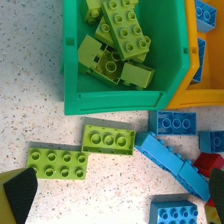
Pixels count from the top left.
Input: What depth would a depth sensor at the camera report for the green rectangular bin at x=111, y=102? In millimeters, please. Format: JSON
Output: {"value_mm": 193}
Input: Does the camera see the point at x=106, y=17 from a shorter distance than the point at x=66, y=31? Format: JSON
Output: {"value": false}
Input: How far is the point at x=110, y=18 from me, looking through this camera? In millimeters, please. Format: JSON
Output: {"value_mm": 188}
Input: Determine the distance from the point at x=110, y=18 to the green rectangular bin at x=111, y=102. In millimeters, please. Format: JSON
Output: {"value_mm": 88}
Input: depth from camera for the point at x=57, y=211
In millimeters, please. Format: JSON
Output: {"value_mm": 206}
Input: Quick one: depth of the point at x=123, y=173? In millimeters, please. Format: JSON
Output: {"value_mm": 233}
